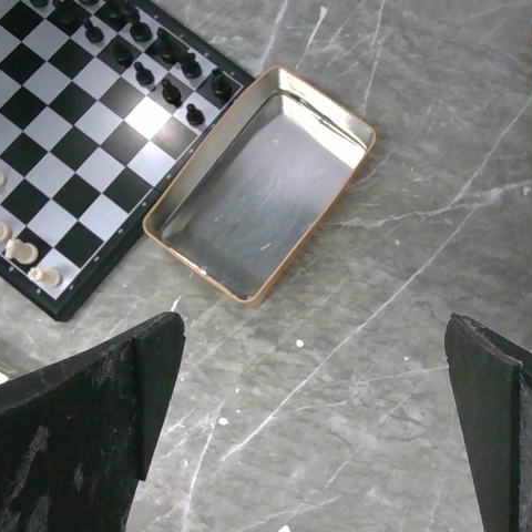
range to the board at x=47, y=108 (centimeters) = 43.9
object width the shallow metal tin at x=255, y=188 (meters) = 0.124
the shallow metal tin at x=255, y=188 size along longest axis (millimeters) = 198
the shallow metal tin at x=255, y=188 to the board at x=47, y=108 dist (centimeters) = 20.4
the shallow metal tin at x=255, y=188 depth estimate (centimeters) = 45.2
